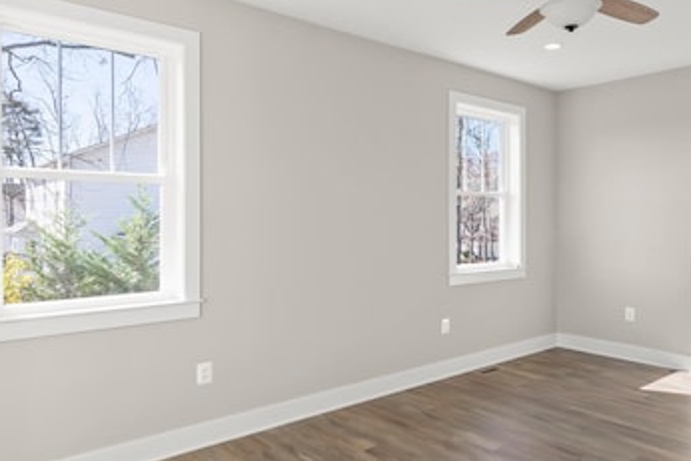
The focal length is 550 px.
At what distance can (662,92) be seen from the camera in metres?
4.58

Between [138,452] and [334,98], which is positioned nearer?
[138,452]

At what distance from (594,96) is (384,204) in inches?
103

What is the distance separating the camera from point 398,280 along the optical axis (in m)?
4.38

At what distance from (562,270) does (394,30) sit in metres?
3.09

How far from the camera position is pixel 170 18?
11.2 ft

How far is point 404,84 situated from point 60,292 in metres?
2.70

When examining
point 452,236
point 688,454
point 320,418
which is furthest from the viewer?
point 452,236

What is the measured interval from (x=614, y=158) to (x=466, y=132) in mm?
1502

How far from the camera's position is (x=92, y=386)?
322 cm

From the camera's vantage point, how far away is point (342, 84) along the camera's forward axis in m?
4.05

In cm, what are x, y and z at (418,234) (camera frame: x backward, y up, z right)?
(-449, -3, 63)

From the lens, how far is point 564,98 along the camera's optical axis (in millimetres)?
5443

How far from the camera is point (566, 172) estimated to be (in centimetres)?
543

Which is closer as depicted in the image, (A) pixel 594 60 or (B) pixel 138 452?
(B) pixel 138 452

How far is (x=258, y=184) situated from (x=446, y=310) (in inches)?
77.4

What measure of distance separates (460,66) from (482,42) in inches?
26.3

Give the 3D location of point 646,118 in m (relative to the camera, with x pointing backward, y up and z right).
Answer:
(-4.71, 1.06, 2.83)

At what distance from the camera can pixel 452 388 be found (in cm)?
435

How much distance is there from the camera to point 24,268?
3.18 meters

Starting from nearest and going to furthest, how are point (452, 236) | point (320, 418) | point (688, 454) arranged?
1. point (688, 454)
2. point (320, 418)
3. point (452, 236)

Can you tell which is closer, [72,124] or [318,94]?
[72,124]

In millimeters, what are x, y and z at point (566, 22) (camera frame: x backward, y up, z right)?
(-2563, 1041, 1106)
